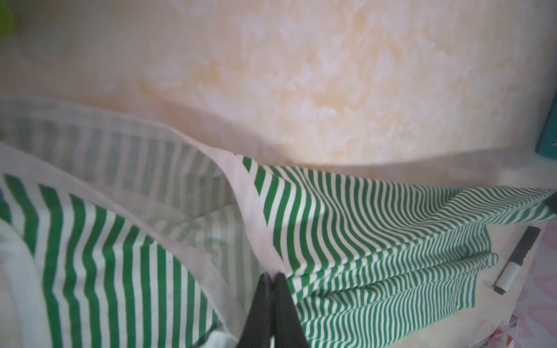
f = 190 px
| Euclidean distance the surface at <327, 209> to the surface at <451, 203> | 18.7 cm |
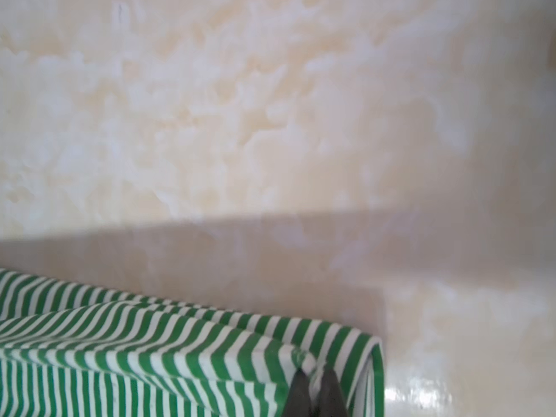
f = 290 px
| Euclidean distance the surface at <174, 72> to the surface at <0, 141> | 13.2 cm |
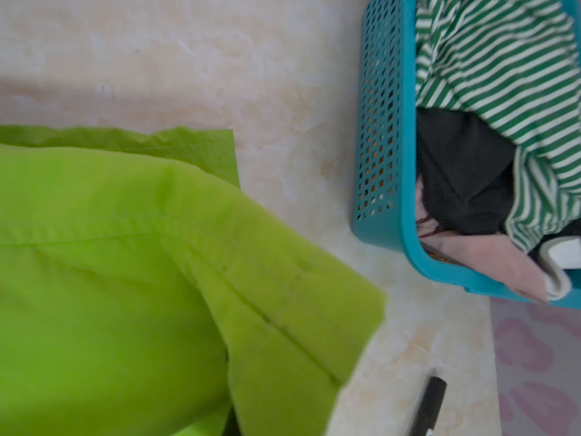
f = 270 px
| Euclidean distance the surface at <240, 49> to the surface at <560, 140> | 28.3 cm |
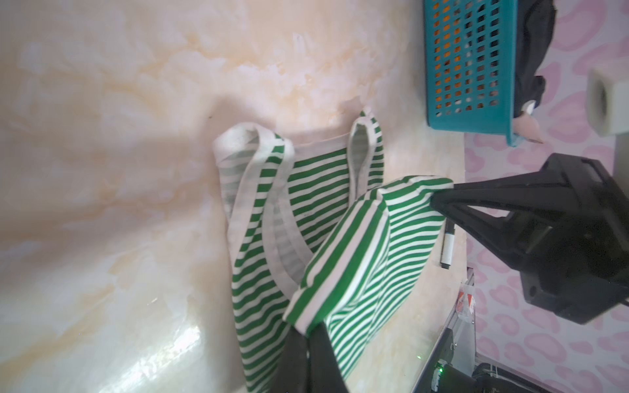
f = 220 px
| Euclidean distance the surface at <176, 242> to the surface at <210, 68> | 10.2 cm |
